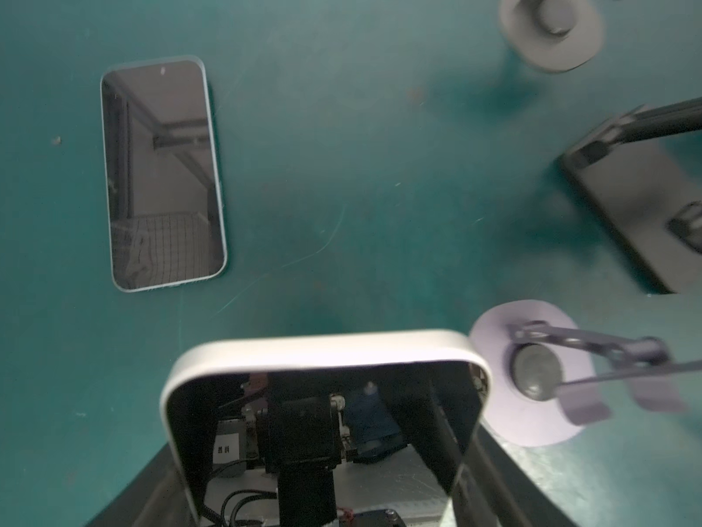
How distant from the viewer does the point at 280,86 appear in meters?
0.21

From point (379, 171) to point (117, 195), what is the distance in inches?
7.05

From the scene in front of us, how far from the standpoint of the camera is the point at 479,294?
0.21 metres

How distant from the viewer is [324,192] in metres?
0.20

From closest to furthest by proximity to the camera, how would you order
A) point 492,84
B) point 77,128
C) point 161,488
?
point 161,488
point 77,128
point 492,84

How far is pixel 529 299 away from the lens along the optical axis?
0.701 feet

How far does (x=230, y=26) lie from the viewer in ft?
0.70

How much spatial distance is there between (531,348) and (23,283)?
0.33m

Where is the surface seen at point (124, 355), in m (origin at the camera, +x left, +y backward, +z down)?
(0.141, -0.171, 0.053)

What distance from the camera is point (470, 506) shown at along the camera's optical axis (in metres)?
0.08

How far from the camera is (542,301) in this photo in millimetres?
214

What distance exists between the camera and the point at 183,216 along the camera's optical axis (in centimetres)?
18.4

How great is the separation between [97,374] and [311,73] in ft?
0.78

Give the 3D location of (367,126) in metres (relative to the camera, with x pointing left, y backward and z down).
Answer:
(-0.011, -0.216, -0.095)

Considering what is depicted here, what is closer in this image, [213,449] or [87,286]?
[213,449]

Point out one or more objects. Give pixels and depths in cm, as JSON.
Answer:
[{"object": "lilac phone stand", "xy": [531, 379], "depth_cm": 20.0}]

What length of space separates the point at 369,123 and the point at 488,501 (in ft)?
0.68

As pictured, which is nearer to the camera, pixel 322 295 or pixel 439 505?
pixel 439 505
